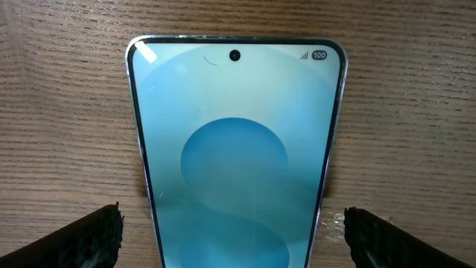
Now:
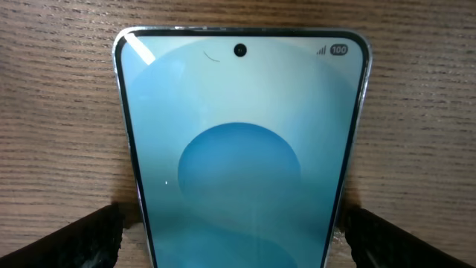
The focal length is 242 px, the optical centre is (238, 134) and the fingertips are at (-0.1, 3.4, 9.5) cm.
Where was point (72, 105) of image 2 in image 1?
[88, 102]
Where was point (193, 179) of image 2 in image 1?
[194, 168]
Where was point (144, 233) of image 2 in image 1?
[150, 217]
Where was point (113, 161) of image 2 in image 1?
[123, 152]
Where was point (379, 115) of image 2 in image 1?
[359, 112]
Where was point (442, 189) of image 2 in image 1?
[417, 178]
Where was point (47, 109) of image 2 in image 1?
[66, 106]
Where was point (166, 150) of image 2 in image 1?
[170, 142]
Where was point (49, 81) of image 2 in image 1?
[68, 81]
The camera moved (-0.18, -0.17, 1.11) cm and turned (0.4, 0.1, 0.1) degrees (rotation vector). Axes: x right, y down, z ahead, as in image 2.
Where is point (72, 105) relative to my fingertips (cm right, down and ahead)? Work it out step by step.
Same point in image 1: (88, 102)
Lens distortion: small
Without the rotation = (88, 102) rotated by (-0.4, -0.1, -0.1) degrees = (87, 104)
Disparity in x = 87 - 72 = 15 px
Pixels from centre = 87 - 238 = -151 px
Depth = (focal length × move right - pixels from centre × move ahead) / disparity = (242 × (-0.18) - (-151) × 1.11) / 15 = (-43.56 - (-167.61)) / 15 = 124.05 / 15 = 8.3 cm
Right of the camera = (x - centre x) × depth / focal length = (72 - 238) × 8.3 / 242 = -5.7 cm
Down from the camera = (y - centre y) × depth / focal length = (105 - 134) × 8.3 / 242 = -1.0 cm
Offset = (right, down, depth) - fingertips = (-5.7, -1.0, 8.3) - (-0.1, 3.4, 9.5) = (-5.6, -4.4, -1.2) cm
Between the fingers? no
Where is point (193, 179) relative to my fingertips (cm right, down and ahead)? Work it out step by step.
Same point in image 1: (194, 168)
Lens distortion: small
Without the rotation = (194, 168) rotated by (-0.4, -0.1, -0.1) degrees = (194, 170)
Disparity in y = 170 - 179 = -9 px, too small to triangulate
Estimated depth ≈ 8.3 cm
Right of the camera = (x - centre x) × depth / focal length = (193 - 238) × 8.3 / 242 = -1.5 cm
Down from the camera = (y - centre y) × depth / focal length = (179 - 134) × 8.3 / 242 = 1.5 cm
Offset = (right, down, depth) - fingertips = (-1.5, 1.5, 8.3) - (-0.1, 3.4, 9.5) = (-1.4, -1.9, -1.2) cm
Between the fingers? no
